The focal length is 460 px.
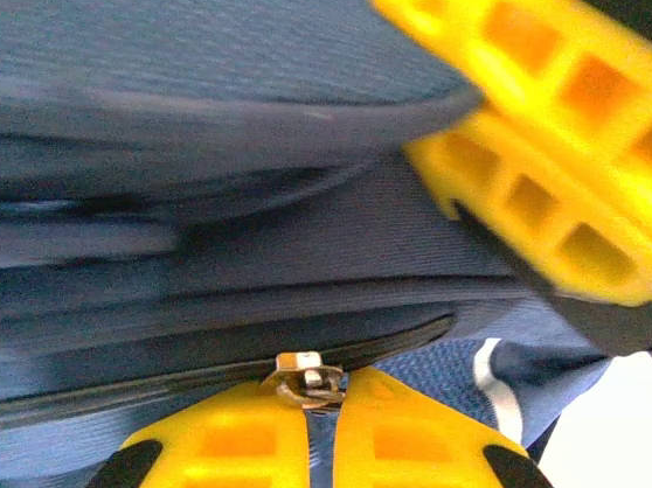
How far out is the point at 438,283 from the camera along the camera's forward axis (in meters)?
0.093

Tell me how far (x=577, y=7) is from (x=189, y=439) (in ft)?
0.241

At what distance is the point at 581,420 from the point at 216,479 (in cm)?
34.6

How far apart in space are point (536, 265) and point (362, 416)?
0.039 metres

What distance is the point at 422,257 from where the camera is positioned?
9.0cm

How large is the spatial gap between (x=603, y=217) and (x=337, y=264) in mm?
42

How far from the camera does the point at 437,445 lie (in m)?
0.065

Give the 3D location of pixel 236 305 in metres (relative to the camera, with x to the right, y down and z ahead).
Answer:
(-0.015, 0.010, 0.077)

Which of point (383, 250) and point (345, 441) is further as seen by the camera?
point (383, 250)

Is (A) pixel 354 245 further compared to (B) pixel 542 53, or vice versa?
(A) pixel 354 245

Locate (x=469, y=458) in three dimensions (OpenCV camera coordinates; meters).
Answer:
(0.019, 0.029, 0.060)

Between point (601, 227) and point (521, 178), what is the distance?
1.4 cm

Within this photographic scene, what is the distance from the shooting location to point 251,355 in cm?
8.5

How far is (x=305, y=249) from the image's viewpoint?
0.080m

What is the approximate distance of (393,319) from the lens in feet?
0.308

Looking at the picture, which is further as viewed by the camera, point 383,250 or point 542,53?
point 383,250

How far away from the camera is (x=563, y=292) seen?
0.078 m

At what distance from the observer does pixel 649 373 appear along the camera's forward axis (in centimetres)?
36.9

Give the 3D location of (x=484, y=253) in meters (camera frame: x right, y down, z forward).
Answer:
(0.033, 0.002, 0.096)

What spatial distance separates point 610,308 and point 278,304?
0.054 meters

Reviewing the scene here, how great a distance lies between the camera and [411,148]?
82 mm
